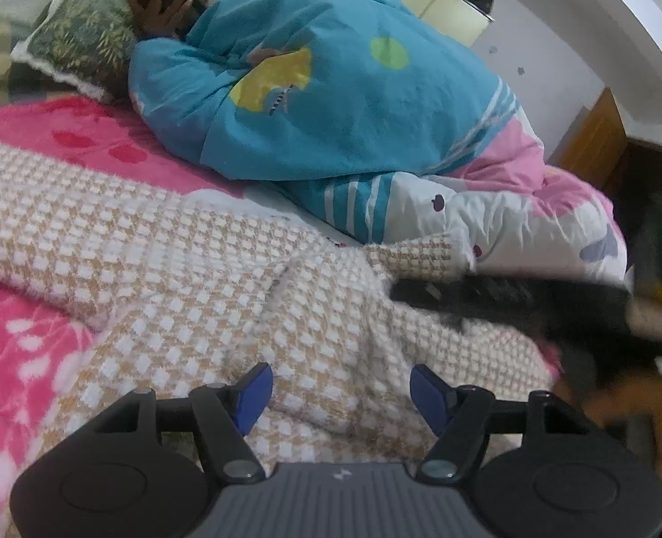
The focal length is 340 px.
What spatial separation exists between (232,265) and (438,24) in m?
2.060

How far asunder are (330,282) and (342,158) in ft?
0.584

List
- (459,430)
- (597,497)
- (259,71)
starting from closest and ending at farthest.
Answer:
(597,497) < (459,430) < (259,71)

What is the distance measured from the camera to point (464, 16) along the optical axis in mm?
1483

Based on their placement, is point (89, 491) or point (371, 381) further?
point (371, 381)

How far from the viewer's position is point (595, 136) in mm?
1780

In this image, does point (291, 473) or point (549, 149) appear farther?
point (549, 149)

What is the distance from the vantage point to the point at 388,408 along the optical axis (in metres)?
0.167

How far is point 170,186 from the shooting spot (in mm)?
296

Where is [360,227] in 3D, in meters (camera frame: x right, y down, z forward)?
(0.033, -0.048, 0.390)

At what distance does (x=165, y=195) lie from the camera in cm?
25.1

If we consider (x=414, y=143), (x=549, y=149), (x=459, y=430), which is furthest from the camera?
(x=549, y=149)

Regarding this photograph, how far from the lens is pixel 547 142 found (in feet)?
6.777

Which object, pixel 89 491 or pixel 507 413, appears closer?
pixel 89 491

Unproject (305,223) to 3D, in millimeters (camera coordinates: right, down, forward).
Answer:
(-29, -52, 388)

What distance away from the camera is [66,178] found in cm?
19.6

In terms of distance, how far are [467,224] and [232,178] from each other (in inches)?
10.39

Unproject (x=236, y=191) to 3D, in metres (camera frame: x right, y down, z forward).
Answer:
(-0.105, -0.087, 0.363)

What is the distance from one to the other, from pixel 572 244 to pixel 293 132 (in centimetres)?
34.0

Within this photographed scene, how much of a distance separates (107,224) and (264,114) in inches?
8.29

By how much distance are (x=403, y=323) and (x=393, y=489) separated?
7.58 inches

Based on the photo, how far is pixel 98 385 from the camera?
0.095m

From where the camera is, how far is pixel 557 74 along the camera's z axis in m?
1.795
